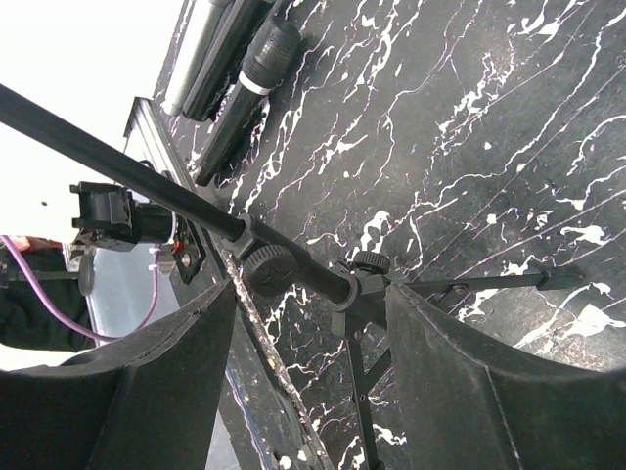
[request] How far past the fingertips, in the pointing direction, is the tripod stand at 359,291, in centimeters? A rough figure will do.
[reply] It's 3 cm.
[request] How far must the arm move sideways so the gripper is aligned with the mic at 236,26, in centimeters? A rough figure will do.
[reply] Maybe 9 cm left.
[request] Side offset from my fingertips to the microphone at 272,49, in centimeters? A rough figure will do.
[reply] 4 cm left or so.
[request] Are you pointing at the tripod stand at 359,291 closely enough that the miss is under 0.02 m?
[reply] Nope.
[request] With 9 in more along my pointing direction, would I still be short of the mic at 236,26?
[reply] Yep.
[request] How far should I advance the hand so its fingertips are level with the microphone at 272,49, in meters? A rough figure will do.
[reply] It's 0.30 m.
